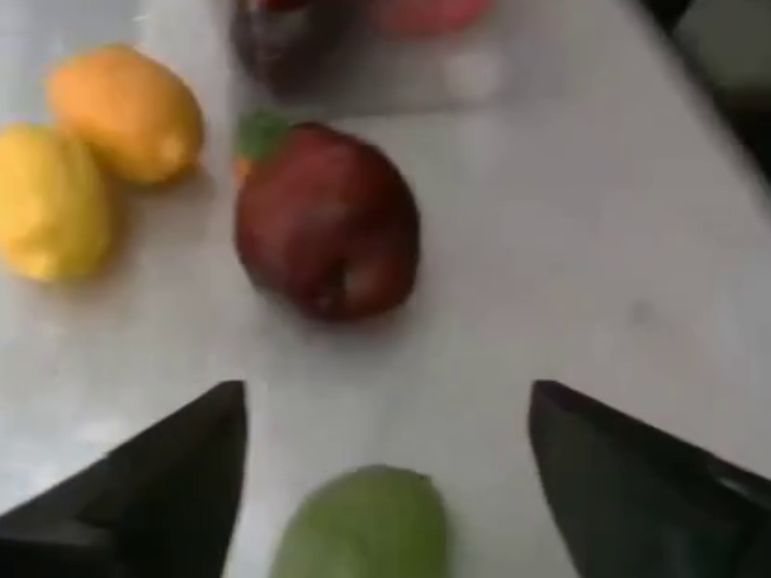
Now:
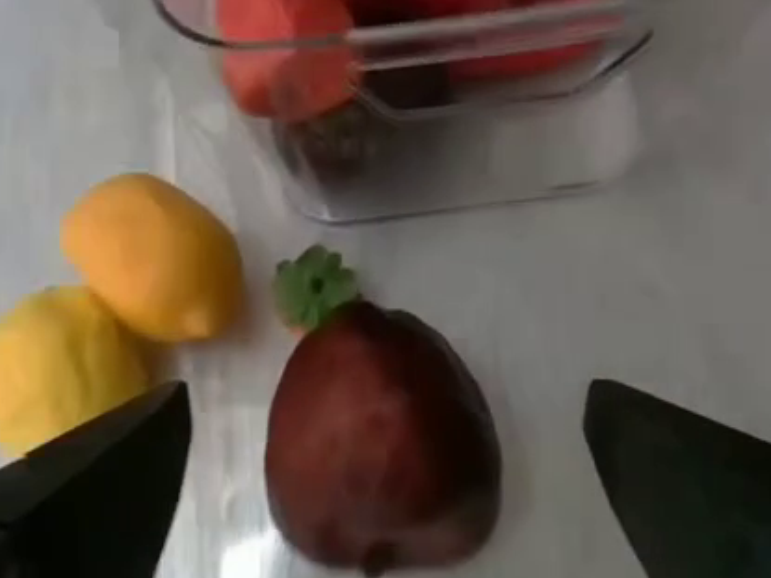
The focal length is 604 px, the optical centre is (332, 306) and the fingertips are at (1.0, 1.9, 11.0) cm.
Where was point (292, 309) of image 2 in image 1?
[247, 152]
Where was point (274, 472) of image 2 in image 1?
[245, 214]
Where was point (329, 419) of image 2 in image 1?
[295, 168]
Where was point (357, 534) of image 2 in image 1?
[318, 244]
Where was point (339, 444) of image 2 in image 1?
[303, 179]
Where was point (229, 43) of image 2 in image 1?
out of view
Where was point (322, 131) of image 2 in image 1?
[279, 7]
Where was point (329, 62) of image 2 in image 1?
out of view
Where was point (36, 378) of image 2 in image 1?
[33, 172]
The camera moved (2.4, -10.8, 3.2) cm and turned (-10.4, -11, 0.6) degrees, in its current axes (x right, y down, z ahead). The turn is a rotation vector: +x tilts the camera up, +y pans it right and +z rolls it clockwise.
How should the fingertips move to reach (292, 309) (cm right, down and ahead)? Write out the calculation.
In image 1: (247, 152)
Lens distortion: small
Corrected for the turn = (247, 152) rotated by (10.4, 11, -0.6) degrees = (360, 30)
Disparity in y = 30 - 309 = -279 px
Pixels from centre = 30 - 306 = -276 px
Depth = (focal length × move down - pixels from centre × move ahead) / disparity = (604 × (-10.8) - (-276) × 3.2) / (-279) = (-6523.2 - (-883.2)) / (-279) = -5640 / (-279) = 20.2 cm
Right of the camera = (x - centre x) × depth / focal length = (292 - 332) × 20.2 / 604 = -1.3 cm
Down from the camera = (y - centre y) × depth / focal length = (309 - 306) × 20.2 / 604 = 0.1 cm
Offset = (right, down, depth) - fingertips = (-1.3, 0.1, 20.2) - (1.0, 1.9, 11.0) = (-2.3, -1.8, 9.2) cm
If I closed now, would that point be between the fingertips? no
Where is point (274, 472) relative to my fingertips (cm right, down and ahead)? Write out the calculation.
In image 1: (245, 214)
Lens distortion: small
Corrected for the turn = (245, 214) rotated by (10.4, 11, -0.6) degrees = (359, 99)
Disparity in y = 99 - 472 = -373 px
Pixels from centre = 99 - 306 = -207 px
Depth = (focal length × move down - pixels from centre × move ahead) / disparity = (604 × (-10.8) - (-207) × 3.2) / (-373) = (-6523.2 - (-662.4)) / (-373) = -5860.8 / (-373) = 15.7 cm
Right of the camera = (x - centre x) × depth / focal length = (274 - 332) × 15.7 / 604 = -1.5 cm
Down from the camera = (y - centre y) × depth / focal length = (472 - 306) × 15.7 / 604 = 4.3 cm
Offset = (right, down, depth) - fingertips = (-1.5, 4.3, 15.7) - (1.0, 1.9, 11.0) = (-2.5, 2.4, 4.7) cm
If I closed now, would that point be between the fingertips? no
